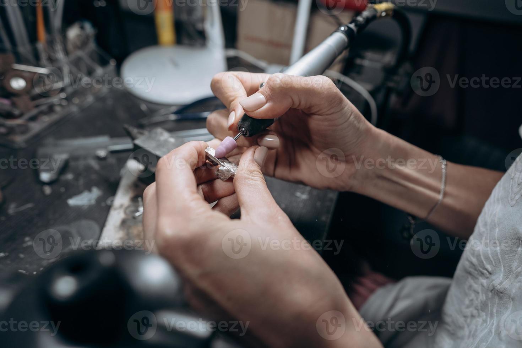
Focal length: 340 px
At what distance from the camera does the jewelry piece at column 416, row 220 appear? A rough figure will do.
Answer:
28 cm
